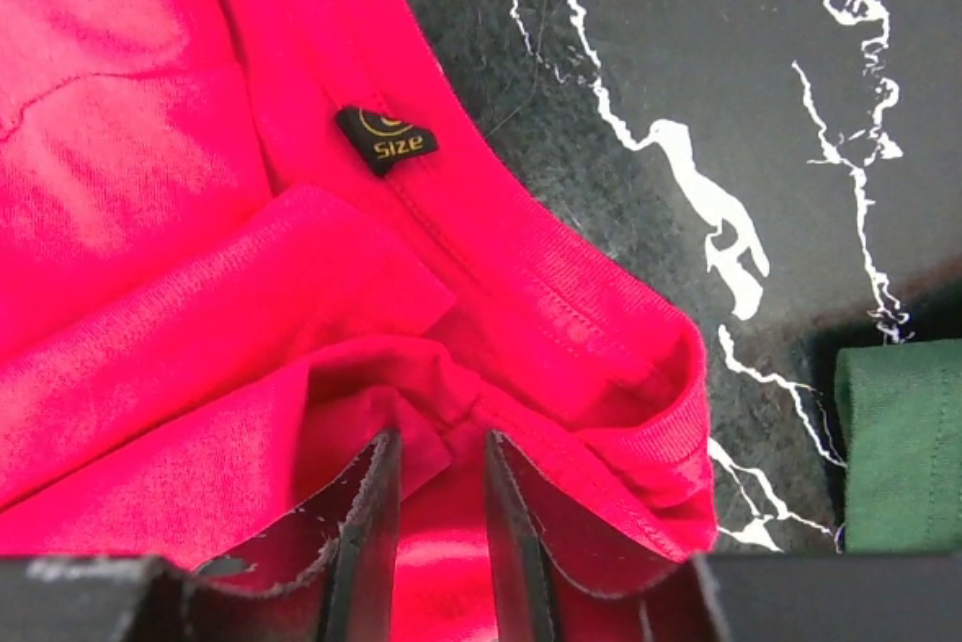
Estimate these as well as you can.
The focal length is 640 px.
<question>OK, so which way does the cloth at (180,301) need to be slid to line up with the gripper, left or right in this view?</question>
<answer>right</answer>
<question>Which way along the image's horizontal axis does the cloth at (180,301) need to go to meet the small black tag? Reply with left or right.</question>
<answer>right</answer>
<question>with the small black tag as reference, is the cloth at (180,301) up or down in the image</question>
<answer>down</answer>
